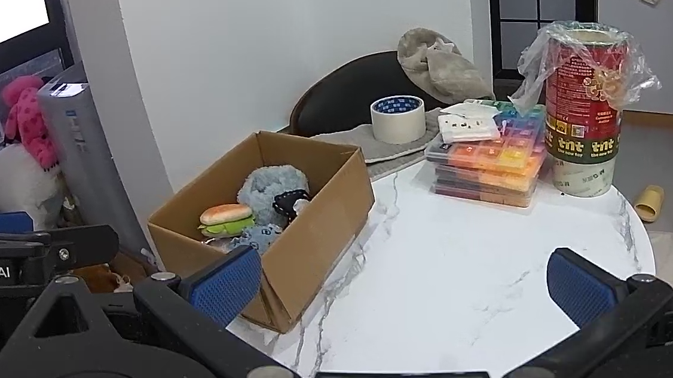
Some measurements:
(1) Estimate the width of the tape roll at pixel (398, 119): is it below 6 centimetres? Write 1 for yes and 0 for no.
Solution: 0
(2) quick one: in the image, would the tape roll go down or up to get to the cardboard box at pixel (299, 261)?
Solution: down
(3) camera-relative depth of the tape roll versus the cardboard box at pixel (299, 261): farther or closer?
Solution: farther
